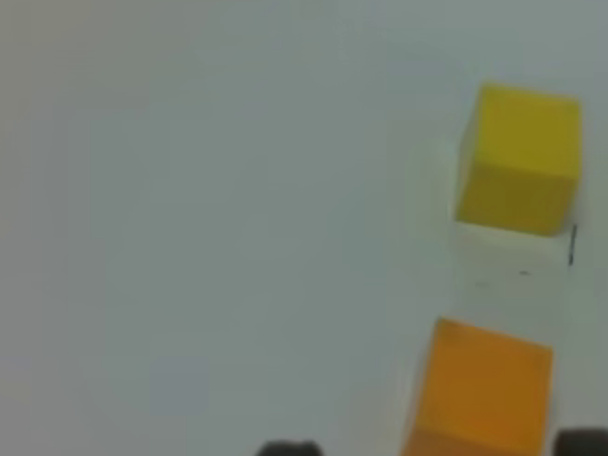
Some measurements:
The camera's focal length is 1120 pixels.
The surface at [544, 150] is at a depth of 41.5cm.
Checking the surface at [67, 0] against the surface at [19, 211], the farther from the camera turns out to be the surface at [67, 0].
Of the surface at [95, 394] and the surface at [368, 159], the camera is farther from the surface at [368, 159].
The distance between the lens and the surface at [137, 26] is 48.6cm.
